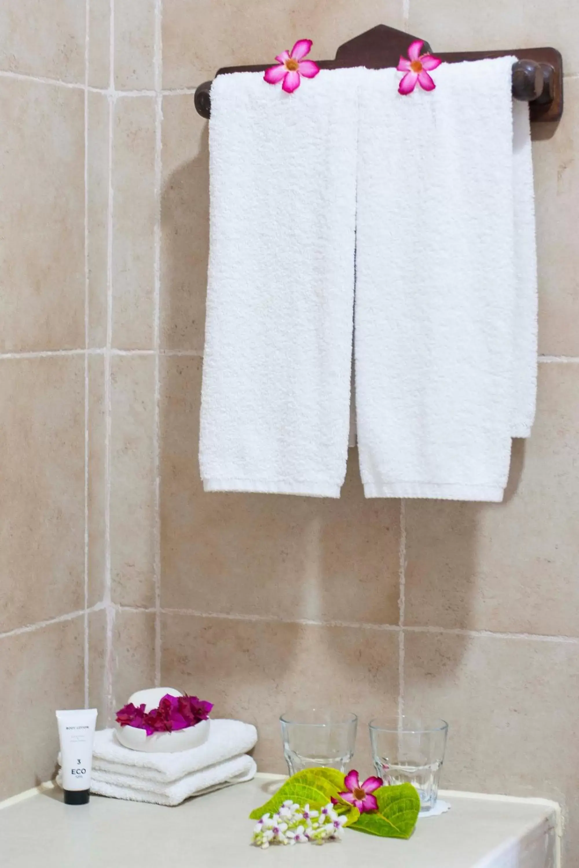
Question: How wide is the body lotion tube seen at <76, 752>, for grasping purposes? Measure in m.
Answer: About 0.036 metres

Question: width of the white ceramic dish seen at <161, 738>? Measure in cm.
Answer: About 10.3 centimetres

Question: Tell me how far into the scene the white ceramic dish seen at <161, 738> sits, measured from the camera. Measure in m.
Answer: About 1.976 metres

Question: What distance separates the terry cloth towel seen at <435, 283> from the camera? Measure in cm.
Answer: About 185.6 centimetres

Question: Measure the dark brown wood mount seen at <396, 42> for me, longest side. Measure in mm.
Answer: About 396 millimetres

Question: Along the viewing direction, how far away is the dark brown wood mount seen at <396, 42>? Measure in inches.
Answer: About 77.1 inches

